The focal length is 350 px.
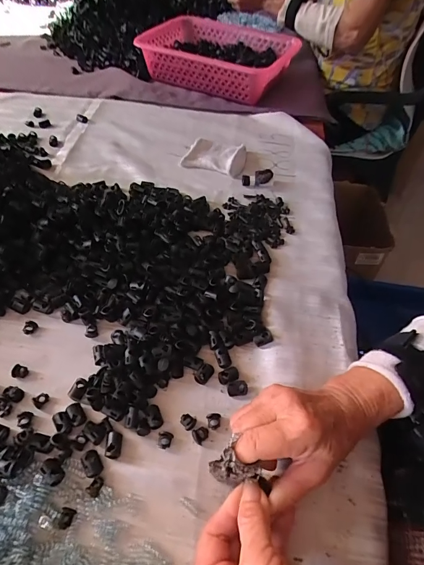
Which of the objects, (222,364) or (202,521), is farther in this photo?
(222,364)

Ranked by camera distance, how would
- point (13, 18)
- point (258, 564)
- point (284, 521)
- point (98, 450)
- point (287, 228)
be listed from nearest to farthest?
point (258, 564), point (284, 521), point (98, 450), point (287, 228), point (13, 18)

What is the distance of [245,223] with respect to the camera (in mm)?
460

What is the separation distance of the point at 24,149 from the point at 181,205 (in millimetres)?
295

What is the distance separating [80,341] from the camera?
1.196 feet

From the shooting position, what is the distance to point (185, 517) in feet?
0.90

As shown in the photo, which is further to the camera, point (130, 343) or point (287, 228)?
point (287, 228)

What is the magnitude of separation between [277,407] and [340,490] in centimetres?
9.4

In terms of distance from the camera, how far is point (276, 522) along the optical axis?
0.846 feet

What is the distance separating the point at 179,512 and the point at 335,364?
199mm

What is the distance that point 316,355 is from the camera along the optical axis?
361 millimetres

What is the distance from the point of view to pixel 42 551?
252 mm

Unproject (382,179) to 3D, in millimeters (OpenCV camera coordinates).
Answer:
(533, -320, 1085)

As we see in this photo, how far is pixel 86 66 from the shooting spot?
744 millimetres

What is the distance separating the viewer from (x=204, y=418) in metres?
0.32

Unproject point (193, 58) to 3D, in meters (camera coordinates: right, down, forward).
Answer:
(-0.032, -0.387, 0.602)

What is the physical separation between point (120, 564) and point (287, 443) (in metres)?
0.15

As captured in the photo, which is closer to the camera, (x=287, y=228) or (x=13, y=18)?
(x=287, y=228)

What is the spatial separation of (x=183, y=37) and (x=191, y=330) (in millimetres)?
665

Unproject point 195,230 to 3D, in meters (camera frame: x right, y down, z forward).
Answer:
(-0.021, -0.068, 0.458)

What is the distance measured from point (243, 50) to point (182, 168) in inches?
10.69

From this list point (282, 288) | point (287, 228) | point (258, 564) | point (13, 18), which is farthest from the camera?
point (13, 18)

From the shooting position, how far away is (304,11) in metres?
0.50
